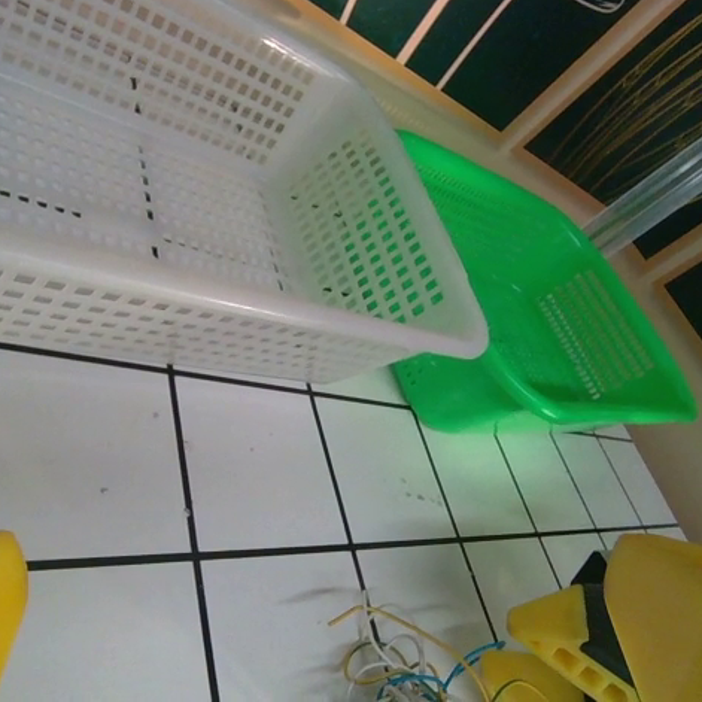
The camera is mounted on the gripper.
What's the left-right separation from the fingertips to the white basket at (x=102, y=172)?
(1) right 13.2 cm (2) left 13.2 cm
(2)

Along the tool's pointing axis, how far past the tip is the white basket at (x=102, y=172)?
(1) 15.5 cm (2) 31.1 cm
(2)

how much up/down does the arm need to go, in the end effector's frame, to face the white basket at (x=102, y=172) straight on
up 0.7 cm

